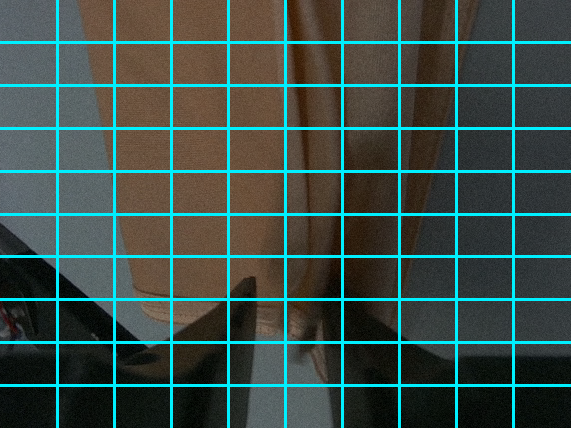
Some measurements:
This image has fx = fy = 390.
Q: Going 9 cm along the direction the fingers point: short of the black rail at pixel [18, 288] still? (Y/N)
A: Y
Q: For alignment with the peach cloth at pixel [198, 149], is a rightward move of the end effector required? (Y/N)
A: N
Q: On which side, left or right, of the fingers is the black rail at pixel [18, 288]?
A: left
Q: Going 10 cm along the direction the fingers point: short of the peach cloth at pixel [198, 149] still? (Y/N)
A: N
